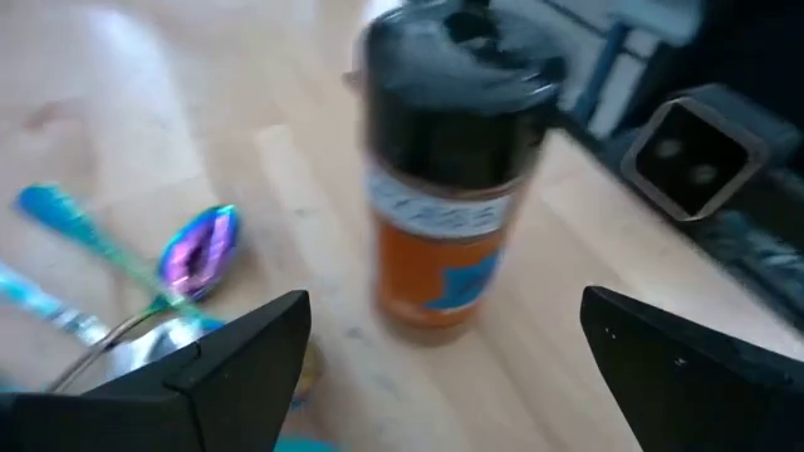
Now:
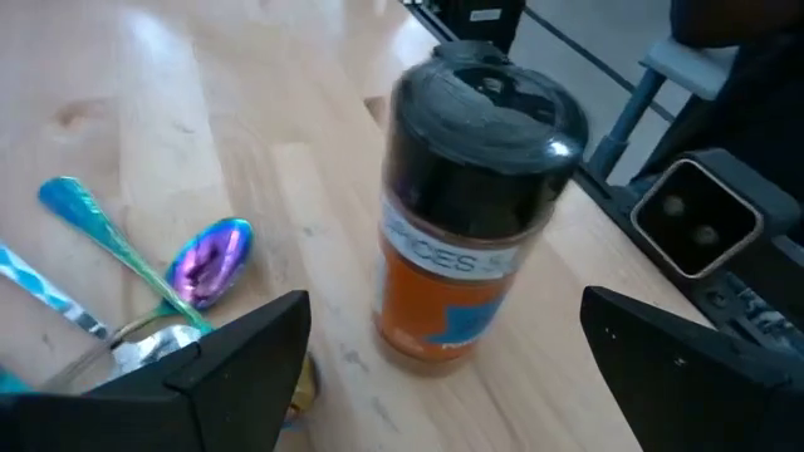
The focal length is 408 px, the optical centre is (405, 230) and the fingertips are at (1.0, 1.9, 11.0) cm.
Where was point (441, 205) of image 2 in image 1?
[423, 157]
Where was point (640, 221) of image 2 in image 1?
[637, 167]
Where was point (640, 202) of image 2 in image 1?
[631, 149]
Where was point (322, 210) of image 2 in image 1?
[310, 191]
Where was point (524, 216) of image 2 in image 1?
[510, 160]
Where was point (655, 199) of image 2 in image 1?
[650, 142]
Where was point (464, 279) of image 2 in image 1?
[456, 236]
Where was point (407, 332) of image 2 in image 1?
[406, 301]
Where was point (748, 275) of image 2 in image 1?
[751, 211]
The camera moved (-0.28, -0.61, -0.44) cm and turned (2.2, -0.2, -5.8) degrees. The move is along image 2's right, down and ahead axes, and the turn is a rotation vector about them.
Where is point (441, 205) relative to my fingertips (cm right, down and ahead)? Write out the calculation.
Match in image 1: (423, 157)
Lens distortion: small
Without the rotation = (423, 157) rotated by (-2.2, 0.2, 5.8) degrees = (431, 175)
Disparity in y = 175 - 205 = -30 px
Pixels from centre = 175 - 230 = -55 px
Depth = (focal length * move down - pixels from centre * move ahead) / disparity = (408 * (-0.61) - (-55) * (-0.44)) / (-30) = (-248.88 - 24.2) / (-30) = -273.08 / (-30) = 9.1 cm
Right of the camera = (x - centre x) * depth / focal length = (441 - 405) * 9.1 / 408 = 0.8 cm
Down from the camera = (y - centre y) * depth / focal length = (205 - 230) * 9.1 / 408 = -0.6 cm
Offset = (right, down, depth) - fingertips = (0.8, -0.6, 9.1) - (1.0, 1.9, 11.0) = (-0.2, -2.5, -1.9) cm
Is that point where the fingertips would close? no
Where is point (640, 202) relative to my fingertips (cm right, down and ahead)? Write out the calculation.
Match in image 1: (631, 149)
Lens distortion: small
Without the rotation = (631, 149) rotated by (-2.2, 0.2, 5.8) degrees = (638, 188)
Disparity in y = 188 - 202 = -14 px
Pixels from centre = 188 - 230 = -42 px
Depth = (focal length * move down - pixels from centre * move ahead) / disparity = (408 * (-0.61) - (-42) * (-0.44)) / (-14) = (-248.88 - 18.48) / (-14) = -267.36 / (-14) = 19.1 cm
Right of the camera = (x - centre x) * depth / focal length = (640 - 405) * 19.1 / 408 = 11.0 cm
Down from the camera = (y - centre y) * depth / focal length = (202 - 230) * 19.1 / 408 = -1.3 cm
Offset = (right, down, depth) - fingertips = (11.0, -1.3, 19.1) - (1.0, 1.9, 11.0) = (10.0, -3.2, 8.1) cm
Is that point where the fingertips would close? no
